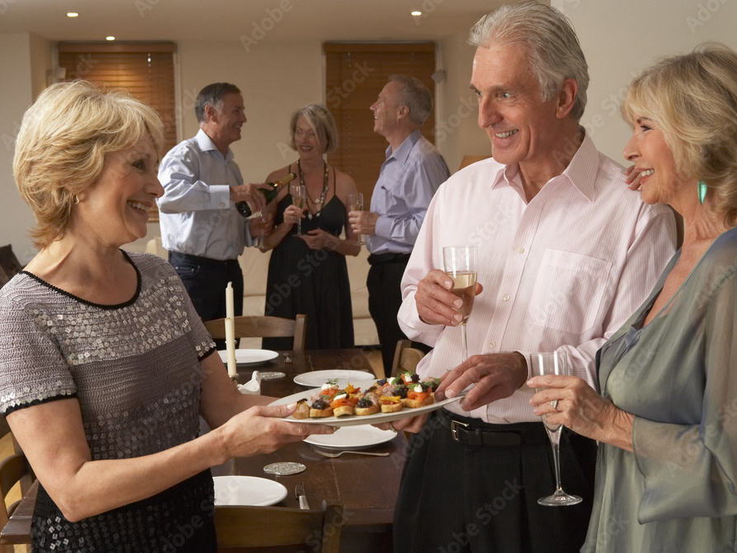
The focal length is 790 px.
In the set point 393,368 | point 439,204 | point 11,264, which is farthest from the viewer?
point 11,264

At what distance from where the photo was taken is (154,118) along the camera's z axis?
58.8 inches

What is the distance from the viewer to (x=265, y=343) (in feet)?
13.7

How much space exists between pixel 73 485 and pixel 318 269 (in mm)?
3205

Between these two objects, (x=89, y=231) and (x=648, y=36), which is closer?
(x=89, y=231)

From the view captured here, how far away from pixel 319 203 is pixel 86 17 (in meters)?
3.70

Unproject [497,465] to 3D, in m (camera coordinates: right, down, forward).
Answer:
(0.25, 0.36, 1.51)

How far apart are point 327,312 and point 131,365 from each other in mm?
3104

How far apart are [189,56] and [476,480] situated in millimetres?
7584

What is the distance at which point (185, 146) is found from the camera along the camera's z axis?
14.4 ft

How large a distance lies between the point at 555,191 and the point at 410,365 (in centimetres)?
97

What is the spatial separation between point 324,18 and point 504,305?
6185 millimetres

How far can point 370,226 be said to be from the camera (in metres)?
4.12

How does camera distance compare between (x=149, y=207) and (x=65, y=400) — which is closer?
(x=65, y=400)

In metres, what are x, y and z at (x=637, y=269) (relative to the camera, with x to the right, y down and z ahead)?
(0.51, -0.01, 1.51)

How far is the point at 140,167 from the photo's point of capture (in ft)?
4.78

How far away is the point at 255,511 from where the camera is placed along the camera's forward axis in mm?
1248

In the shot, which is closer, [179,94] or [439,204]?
[439,204]

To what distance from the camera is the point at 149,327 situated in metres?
1.45

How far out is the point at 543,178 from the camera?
1.64m

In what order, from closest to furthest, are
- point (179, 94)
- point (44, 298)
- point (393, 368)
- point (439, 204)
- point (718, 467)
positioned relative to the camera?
1. point (718, 467)
2. point (44, 298)
3. point (439, 204)
4. point (393, 368)
5. point (179, 94)

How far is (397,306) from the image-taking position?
14.0 feet

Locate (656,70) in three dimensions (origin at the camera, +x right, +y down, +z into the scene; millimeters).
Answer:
(466, -332, 1272)
